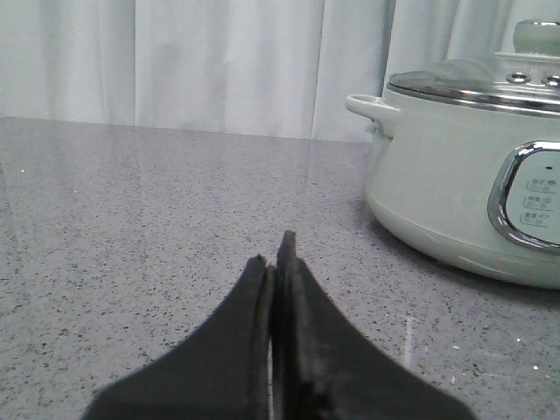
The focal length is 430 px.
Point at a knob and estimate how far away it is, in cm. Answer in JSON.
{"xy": [535, 35], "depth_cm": 34.7}
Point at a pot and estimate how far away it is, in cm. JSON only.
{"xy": [464, 179], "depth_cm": 30.5}
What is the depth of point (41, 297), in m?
0.275
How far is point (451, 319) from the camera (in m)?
0.282
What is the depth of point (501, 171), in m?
0.288
